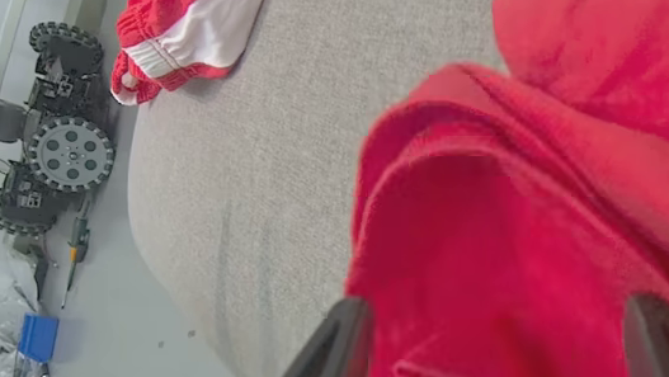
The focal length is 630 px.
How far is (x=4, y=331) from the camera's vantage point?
2.120 m

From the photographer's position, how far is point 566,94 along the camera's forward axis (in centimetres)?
11.2

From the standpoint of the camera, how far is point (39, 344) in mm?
2048

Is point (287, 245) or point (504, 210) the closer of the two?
point (504, 210)

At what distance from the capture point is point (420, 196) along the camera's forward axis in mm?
115

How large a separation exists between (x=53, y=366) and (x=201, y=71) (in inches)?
75.89

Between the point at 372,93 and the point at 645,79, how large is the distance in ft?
0.450

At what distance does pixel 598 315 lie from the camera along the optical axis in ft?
0.343

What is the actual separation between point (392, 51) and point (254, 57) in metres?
0.121

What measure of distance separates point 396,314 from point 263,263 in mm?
176

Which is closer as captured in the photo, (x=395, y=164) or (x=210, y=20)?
(x=395, y=164)

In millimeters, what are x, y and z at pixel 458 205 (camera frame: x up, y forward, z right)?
(-3, 115, 23)

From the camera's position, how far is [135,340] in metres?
1.534

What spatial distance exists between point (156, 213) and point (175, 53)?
0.442 feet

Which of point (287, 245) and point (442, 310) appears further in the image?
point (287, 245)

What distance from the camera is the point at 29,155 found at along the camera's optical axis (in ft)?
6.304

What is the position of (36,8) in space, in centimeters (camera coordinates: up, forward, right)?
(58.1, 239.5, -95.3)

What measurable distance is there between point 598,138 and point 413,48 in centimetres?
13.1

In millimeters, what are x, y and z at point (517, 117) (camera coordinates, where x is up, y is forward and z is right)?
(12, 101, 30)

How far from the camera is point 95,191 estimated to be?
6.592 feet

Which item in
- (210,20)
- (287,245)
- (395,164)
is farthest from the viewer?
(210,20)

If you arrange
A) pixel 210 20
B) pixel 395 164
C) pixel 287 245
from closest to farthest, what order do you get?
pixel 395 164 < pixel 287 245 < pixel 210 20

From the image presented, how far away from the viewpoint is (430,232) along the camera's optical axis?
4.62 inches
